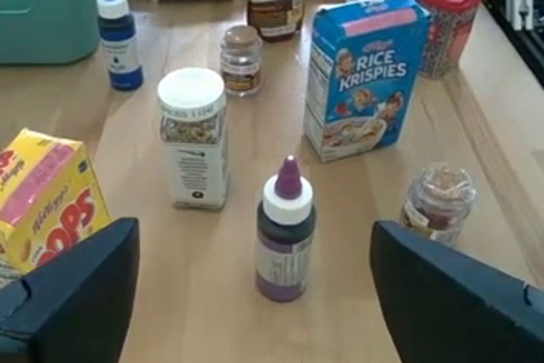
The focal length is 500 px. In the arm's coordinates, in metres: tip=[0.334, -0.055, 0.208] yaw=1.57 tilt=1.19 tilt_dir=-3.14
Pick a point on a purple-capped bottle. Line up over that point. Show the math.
Purple-capped bottle: pixel (283, 234)
Where the gripper would land: below the image
Error right in the image ≈ 0.030 m
Error up in the image ≈ 0.114 m
Image right, in the arm's axes = (cos(yaw), sin(yaw)) = (cos(1.57), sin(1.57)) = (0.001, 1.000)
Image up, in the arm's axes = (-sin(yaw), cos(yaw)) = (-1.000, 0.001)
Move = error right · image right + error up · image up = 0.030 · (0.001, 1.000) + 0.114 · (-1.000, 0.001) = (-0.114, 0.030) m
Target = tip + move = (0.334, -0.055) + (-0.114, 0.030) = (0.220, -0.025) m
Distance to move = √((-0.114)² + 0.030²) = 0.118 m
Already lined up (within 0.02 m)? 0.118 ≥ 0.02, so no
